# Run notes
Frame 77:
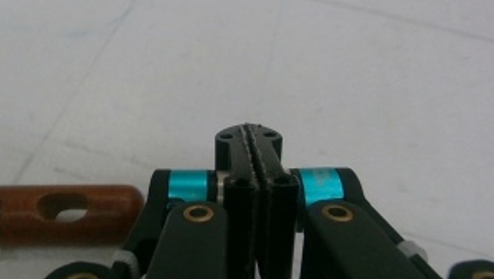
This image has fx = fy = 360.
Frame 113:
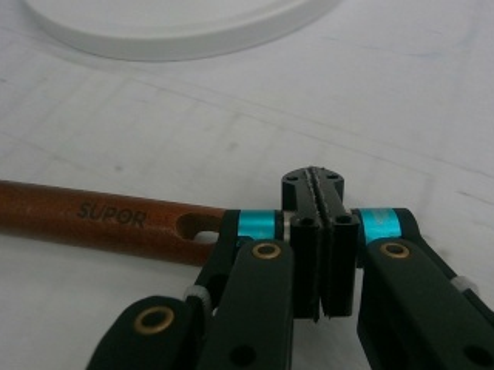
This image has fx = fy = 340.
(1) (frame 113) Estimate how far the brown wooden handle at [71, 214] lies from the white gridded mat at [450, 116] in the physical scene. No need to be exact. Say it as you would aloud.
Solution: Fourteen centimetres.
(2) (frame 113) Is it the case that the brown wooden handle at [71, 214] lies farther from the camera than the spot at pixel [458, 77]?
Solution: No.
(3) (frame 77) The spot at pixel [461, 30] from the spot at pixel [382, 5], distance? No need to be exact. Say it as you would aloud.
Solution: Four centimetres.
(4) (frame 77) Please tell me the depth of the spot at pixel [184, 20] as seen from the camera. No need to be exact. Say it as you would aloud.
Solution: Seventeen centimetres.
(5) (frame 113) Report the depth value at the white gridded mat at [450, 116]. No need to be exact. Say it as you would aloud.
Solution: Thirteen centimetres.
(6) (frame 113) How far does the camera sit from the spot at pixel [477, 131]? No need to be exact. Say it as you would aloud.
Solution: Twelve centimetres.
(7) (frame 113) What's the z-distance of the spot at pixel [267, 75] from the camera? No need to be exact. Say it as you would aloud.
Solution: Fifteen centimetres.
